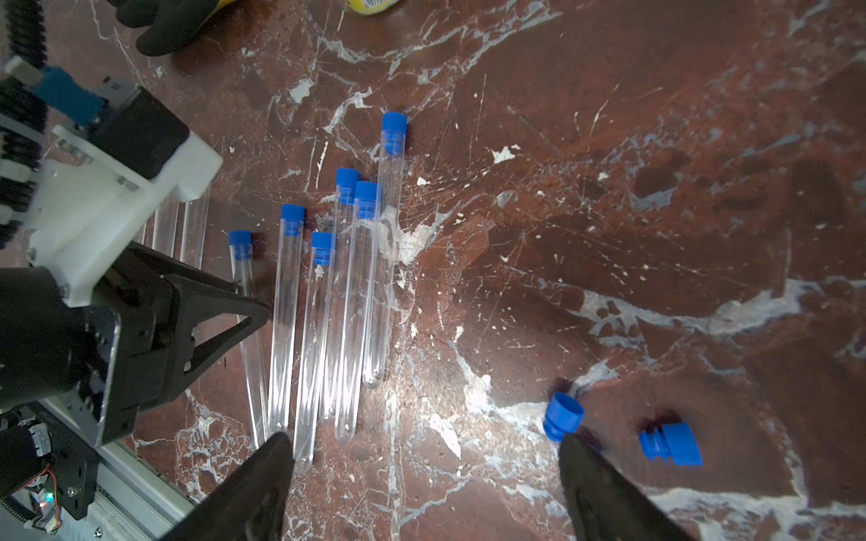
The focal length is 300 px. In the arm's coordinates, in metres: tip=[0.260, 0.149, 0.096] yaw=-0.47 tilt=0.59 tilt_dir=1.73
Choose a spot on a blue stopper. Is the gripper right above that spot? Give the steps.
Blue stopper: at (564, 415)
Going straight down, the gripper lands at: (481, 366)
Error right in the picture ≈ 0.043 m
Error up in the picture ≈ -0.015 m
Picture right, in the arm's axes = (cos(yaw), sin(yaw)) = (cos(-0.47), sin(-0.47)) = (0.892, -0.453)
Picture up, in the arm's axes = (-sin(yaw), cos(yaw)) = (0.453, 0.892)
Move = error right × picture right + error up × picture up = 0.043 × (0.892, -0.453) + (-0.015) × (0.453, 0.892) = (0.032, -0.033) m
Target = tip + move = (0.260, 0.149) + (0.032, -0.033) = (0.292, 0.116) m
Distance to move = √(0.032² + (-0.033)²) = 0.046 m
Lined up (within 0.02 m)? 0.046 ≥ 0.02, so no
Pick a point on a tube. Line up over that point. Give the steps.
Tube: at (323, 239)
Going straight down, the gripper lands at: (481, 366)
Error right in the picture ≈ -0.102 m
Error up in the picture ≈ 0.071 m
Picture right, in the arm's axes = (cos(yaw), sin(yaw)) = (cos(-0.47), sin(-0.47)) = (0.892, -0.453)
Picture up, in the arm's axes = (-sin(yaw), cos(yaw)) = (0.453, 0.892)
Move = error right × picture right + error up × picture up = -0.102 × (0.892, -0.453) + 0.071 × (0.453, 0.892) = (-0.059, 0.110) m
Target = tip + move = (0.260, 0.149) + (-0.059, 0.110) = (0.201, 0.259) m
Distance to move = √((-0.059)² + 0.110²) = 0.125 m
Lined up to begin with (within 0.02 m)? 0.125 ≥ 0.02, so no
